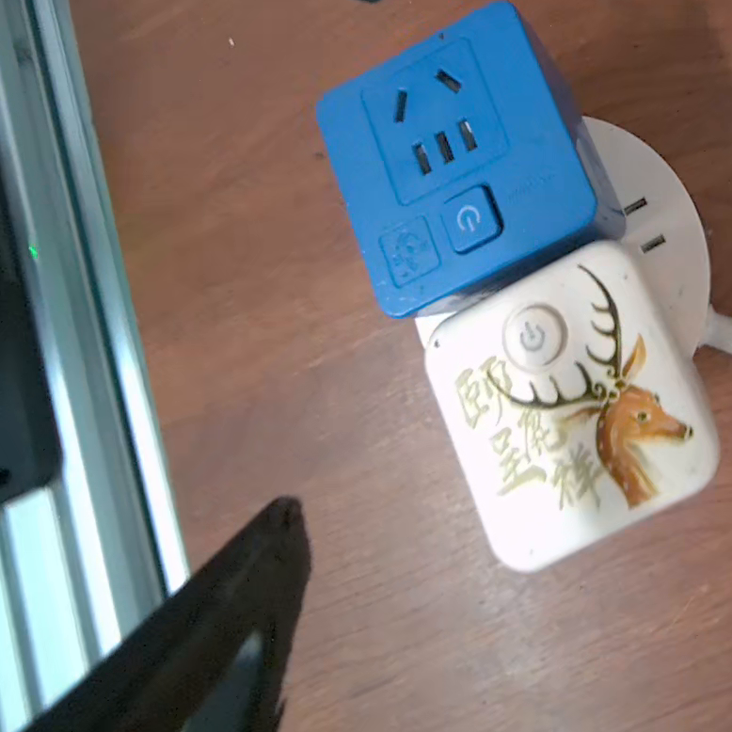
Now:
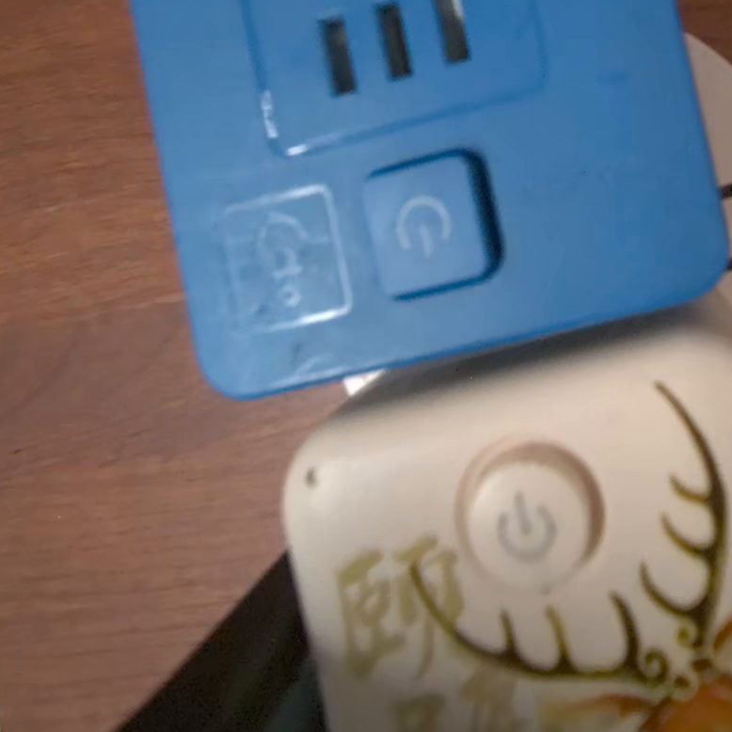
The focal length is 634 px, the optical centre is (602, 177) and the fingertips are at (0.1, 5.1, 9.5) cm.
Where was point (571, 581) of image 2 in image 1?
[556, 361]
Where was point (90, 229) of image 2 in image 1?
[255, 329]
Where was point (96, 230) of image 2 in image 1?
[258, 330]
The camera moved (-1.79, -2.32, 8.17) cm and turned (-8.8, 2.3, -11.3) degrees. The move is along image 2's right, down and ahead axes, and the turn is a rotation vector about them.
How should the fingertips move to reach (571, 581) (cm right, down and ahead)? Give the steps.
Match in image 1: (556, 361)
Lens distortion: small
Without the rotation = (556, 361) rotated by (8.8, -2.3, 11.3) degrees = (507, 246)
Parallax in y = 246 - 581 = -335 px
Pixels from centre = 246 - 177 = 69 px
Depth = (focal length * move down - pixels from centre * move ahead) / parallax = (634 * (-2.32) - 69 * 8.17) / (-335) = (-1470.88 - 563.73) / (-335) = -2034.61 / (-335) = 6.1 cm
Right of the camera ~ -0.3 cm
Down from the camera ~ 3.6 cm
Offset = (right, down, depth) - fingertips = (-0.3, 3.6, 6.1) - (0.1, 5.1, 9.5) = (-0.4, -1.5, -3.4) cm
Between the fingers? no
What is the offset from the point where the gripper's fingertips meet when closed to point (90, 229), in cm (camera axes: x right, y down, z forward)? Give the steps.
Match in image 1: (255, 329)
Lens distortion: small
Without the rotation = (255, 329) rotated by (8.8, -2.3, 11.3) degrees = (214, 159)
Parallax in x = 214 - 90 = 124 px
Pixels from centre = 214 - 602 = -388 px
Depth = (focal length * move right - pixels from centre * move ahead) / parallax = (634 * (-1.79) - (-388) * 8.17) / 124 = (-1134.86 - (-3169.96)) / 124 = 2035.1 / 124 = 16.4 cm
Right of the camera = (x - centre x) * depth / focal length = (90 - 602) * 16.4 / 634 = -13.2 cm
Down from the camera = (y - centre y) * depth / focal length = (229 - 177) * 16.4 / 634 = 1.3 cm
Offset = (right, down, depth) - fingertips = (-13.2, 1.3, 16.4) - (0.1, 5.1, 9.5) = (-13.3, -3.8, 6.9) cm
Between the fingers? no
